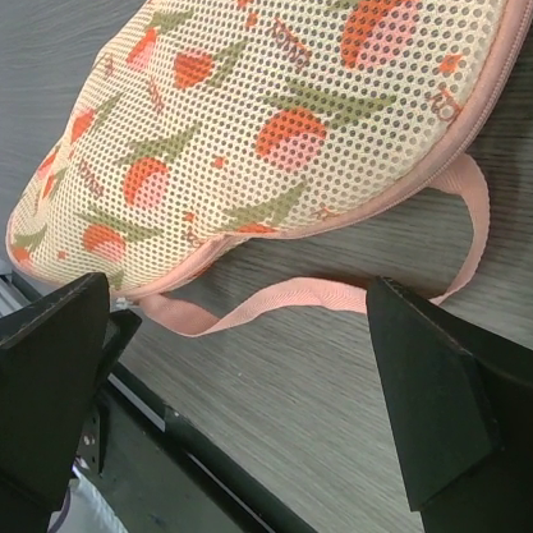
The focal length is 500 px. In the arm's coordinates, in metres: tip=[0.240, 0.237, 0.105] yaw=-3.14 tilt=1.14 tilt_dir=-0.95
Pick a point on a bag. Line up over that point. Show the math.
Bag: pixel (307, 76)
Spot straight below the gripper: (411, 265)
Offset right in the image ≈ -0.006 m
Offset up in the image ≈ 0.069 m
Image right, in the arm's axes = (cos(yaw), sin(yaw)) = (cos(-3.14), sin(-3.14)) = (-1.000, -0.002)
Image up, in the arm's axes = (-sin(yaw), cos(yaw)) = (0.002, -1.000)
Move = offset right × image right + offset up × image up = -0.006 × (-1.000, -0.002) + 0.069 × (0.002, -1.000) = (0.006, -0.069) m
New position = tip + move = (0.240, 0.237) + (0.006, -0.069) = (0.246, 0.168) m
Distance to move = √(0.006² + (-0.069)²) = 0.069 m
Lined up to begin with (within 0.02 m)? 0.069 ≥ 0.02, so no
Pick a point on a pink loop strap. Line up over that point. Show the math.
Pink loop strap: pixel (187, 318)
Spot straight below the gripper: (411, 265)
Offset right in the image ≈ -0.123 m
Offset up in the image ≈ -0.040 m
Image right, in the arm's axes = (cos(yaw), sin(yaw)) = (cos(-3.14), sin(-3.14)) = (-1.000, -0.002)
Image up, in the arm's axes = (-sin(yaw), cos(yaw)) = (0.002, -1.000)
Move = offset right × image right + offset up × image up = -0.123 × (-1.000, -0.002) + (-0.040) × (0.002, -1.000) = (0.123, 0.040) m
New position = tip + move = (0.240, 0.237) + (0.123, 0.040) = (0.363, 0.277) m
Distance to move = √(0.123² + 0.040²) = 0.129 m
Lined up to begin with (within 0.02 m)? 0.129 ≥ 0.02, so no
